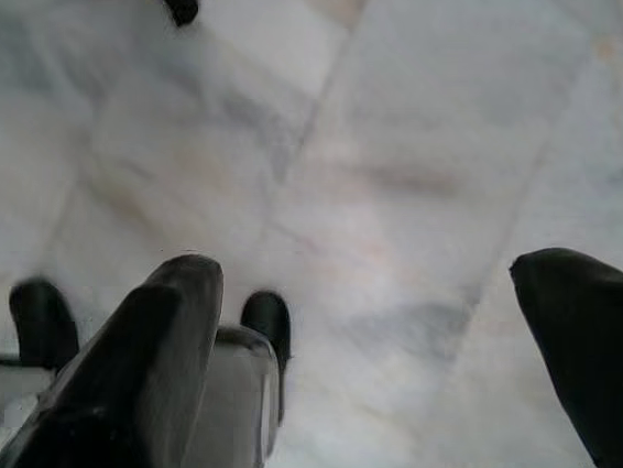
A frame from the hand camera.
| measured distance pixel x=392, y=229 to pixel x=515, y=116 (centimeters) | 24.2 |
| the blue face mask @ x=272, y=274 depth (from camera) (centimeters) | not visible |
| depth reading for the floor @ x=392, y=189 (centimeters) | 64.7 |
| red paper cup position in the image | not in view |
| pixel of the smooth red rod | no smooth red rod visible |
